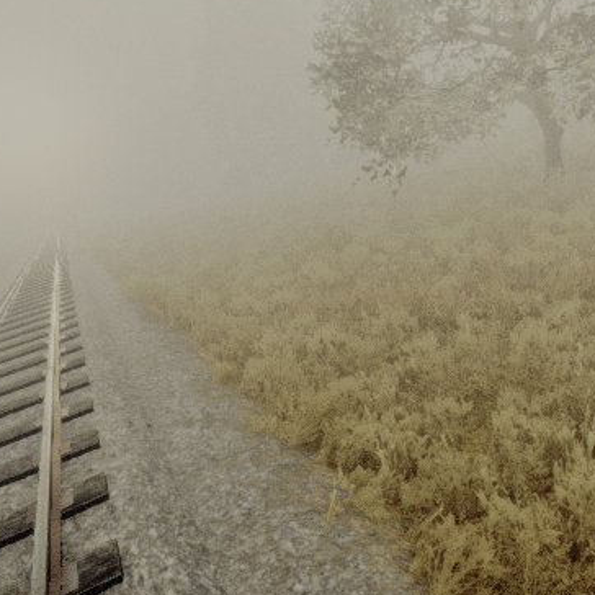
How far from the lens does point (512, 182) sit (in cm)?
1631

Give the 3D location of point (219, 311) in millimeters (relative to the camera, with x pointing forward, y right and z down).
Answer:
(10661, -1629, 297)

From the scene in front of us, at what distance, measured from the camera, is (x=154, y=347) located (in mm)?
8864

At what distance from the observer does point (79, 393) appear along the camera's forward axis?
7055 mm

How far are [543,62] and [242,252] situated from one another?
9.13 m

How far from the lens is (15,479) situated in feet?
16.5

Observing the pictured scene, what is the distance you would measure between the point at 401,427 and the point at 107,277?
51.5ft

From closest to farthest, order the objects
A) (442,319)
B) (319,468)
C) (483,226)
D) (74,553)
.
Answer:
(74,553)
(319,468)
(442,319)
(483,226)

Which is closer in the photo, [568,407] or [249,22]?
[568,407]

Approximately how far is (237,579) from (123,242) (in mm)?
28498

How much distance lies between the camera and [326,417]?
5143mm

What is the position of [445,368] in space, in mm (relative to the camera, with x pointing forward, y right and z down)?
(6317, 1726, 849)

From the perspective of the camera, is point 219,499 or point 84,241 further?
point 84,241

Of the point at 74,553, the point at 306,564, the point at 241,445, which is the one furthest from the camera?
the point at 241,445

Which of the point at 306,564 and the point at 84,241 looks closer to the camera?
the point at 306,564

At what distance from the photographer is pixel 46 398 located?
6.46 m

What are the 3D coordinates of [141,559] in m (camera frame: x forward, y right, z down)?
(3.54, -1.09, 1.82)

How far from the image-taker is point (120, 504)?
4.26 m

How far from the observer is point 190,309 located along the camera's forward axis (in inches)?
439

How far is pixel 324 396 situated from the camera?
525 centimetres

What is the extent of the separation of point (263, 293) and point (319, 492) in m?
7.18

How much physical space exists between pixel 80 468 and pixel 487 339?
4.49m
